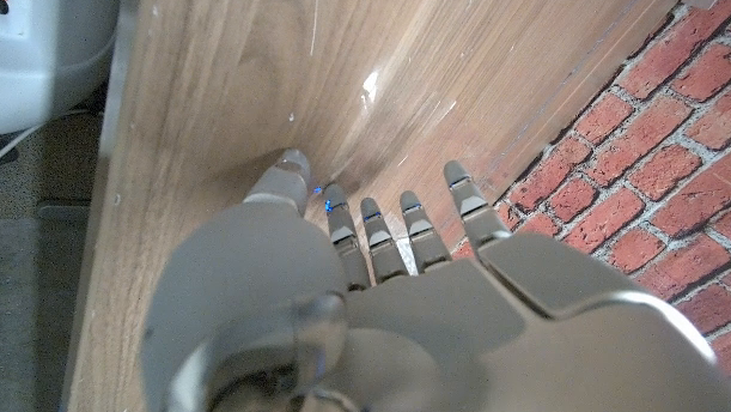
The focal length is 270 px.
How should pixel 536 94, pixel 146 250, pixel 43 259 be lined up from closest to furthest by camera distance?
pixel 146 250
pixel 536 94
pixel 43 259

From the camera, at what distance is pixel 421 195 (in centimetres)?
29.4

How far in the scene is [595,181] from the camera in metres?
0.587

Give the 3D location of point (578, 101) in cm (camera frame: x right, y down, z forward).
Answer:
(36.3, -16.4, 47.0)

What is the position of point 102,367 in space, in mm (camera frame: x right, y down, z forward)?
(-154, 86, 149)

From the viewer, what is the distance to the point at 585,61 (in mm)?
356

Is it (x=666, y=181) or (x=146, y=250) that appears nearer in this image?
(x=146, y=250)

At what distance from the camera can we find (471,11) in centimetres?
16.0

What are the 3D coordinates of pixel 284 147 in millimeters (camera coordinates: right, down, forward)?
(-41, -27, 133)

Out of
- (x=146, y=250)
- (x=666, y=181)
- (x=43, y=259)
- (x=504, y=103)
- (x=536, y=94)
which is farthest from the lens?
(x=43, y=259)

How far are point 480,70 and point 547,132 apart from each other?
34.6cm

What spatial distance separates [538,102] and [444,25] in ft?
0.842

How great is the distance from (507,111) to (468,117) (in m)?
0.083

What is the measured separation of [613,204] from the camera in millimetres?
571

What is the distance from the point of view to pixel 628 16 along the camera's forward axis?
1.152ft

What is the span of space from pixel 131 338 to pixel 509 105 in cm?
36.0

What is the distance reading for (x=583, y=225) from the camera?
59.8 centimetres

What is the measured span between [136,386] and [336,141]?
0.211m

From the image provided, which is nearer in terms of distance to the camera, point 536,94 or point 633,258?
point 536,94

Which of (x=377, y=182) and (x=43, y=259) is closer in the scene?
(x=377, y=182)

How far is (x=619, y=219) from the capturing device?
1.852 feet

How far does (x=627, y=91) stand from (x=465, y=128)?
0.541 m

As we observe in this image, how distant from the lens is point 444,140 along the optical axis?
244 millimetres
